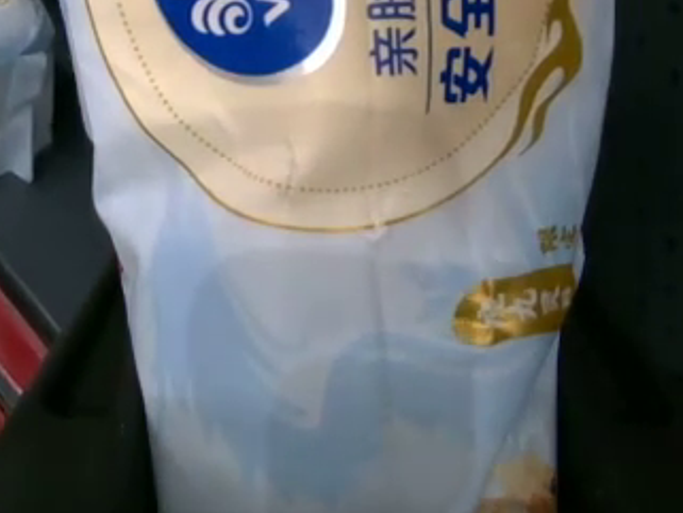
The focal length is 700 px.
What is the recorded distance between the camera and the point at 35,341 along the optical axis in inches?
13.70

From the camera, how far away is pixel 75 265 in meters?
0.370

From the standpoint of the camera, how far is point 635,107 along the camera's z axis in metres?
0.409

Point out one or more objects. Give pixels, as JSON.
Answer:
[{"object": "pack", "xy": [339, 171]}]

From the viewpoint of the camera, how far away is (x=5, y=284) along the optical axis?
1.156 ft

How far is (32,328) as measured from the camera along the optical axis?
1.147 ft

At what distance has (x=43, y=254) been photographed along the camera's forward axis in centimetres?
36.5

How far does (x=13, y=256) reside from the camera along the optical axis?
358 mm

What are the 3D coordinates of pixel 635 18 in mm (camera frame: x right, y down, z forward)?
(151, -125, 380)

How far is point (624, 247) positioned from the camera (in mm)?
462
